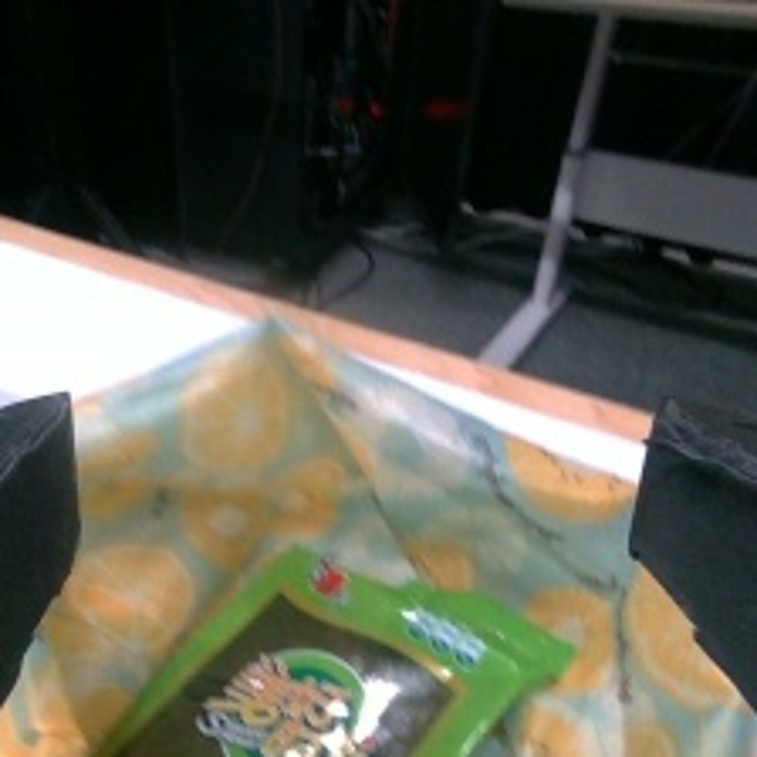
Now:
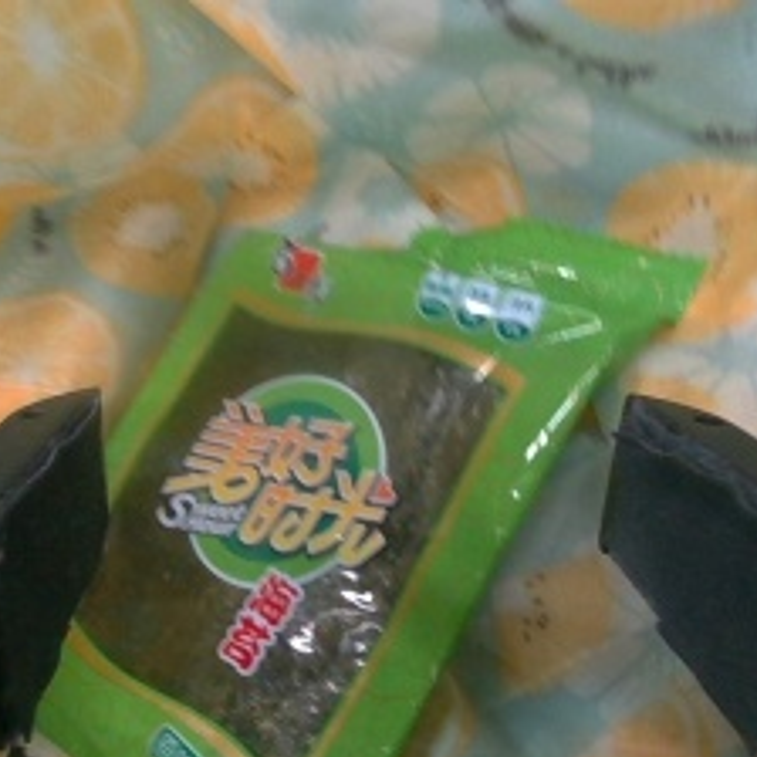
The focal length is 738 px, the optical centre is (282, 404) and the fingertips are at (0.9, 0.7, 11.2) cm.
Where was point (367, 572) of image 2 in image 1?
out of view
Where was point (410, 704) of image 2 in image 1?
out of view
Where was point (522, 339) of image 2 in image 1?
[469, 666]
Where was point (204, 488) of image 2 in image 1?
[236, 712]
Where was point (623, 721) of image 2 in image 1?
out of view
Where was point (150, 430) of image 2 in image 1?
[202, 662]
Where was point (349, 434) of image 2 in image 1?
[348, 699]
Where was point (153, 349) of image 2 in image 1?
[211, 603]
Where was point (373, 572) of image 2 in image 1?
out of view
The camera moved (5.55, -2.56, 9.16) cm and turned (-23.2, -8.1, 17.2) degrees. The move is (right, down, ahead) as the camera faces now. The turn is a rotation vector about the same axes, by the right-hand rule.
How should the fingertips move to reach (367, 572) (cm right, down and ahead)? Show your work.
Same point in image 1: out of view, so can't triangulate
Depth by eye ≈ 14.7 cm
Right of the camera = (x - centre x) · depth / focal length = (367 - 282) · 14.7 / 738 = 1.7 cm
Down from the camera = (y - centre y) · depth / focal length = (572 - 404) · 14.7 / 738 = 3.3 cm
From the fingertips = (right, down, depth) - fingertips = (1.7, 3.3, 14.7) - (0.9, 0.7, 11.2) = (0.8, 2.6, 3.5) cm
Would the fingertips close on that exact spot? no
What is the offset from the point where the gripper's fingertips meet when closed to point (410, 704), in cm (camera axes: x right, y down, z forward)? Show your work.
Same point in image 1: out of view, so can't triangulate
Depth by eye ≈ 13.2 cm
Right of the camera = (x - centre x) · depth / focal length = (410 - 282) · 13.2 / 738 = 2.3 cm
Down from the camera = (y - centre y) · depth / focal length = (704 - 404) · 13.2 / 738 = 5.4 cm
From the fingertips = (right, down, depth) - fingertips = (2.3, 5.4, 13.2) - (0.9, 0.7, 11.2) = (1.4, 4.7, 2.0) cm
Would the fingertips close on that exact spot? no
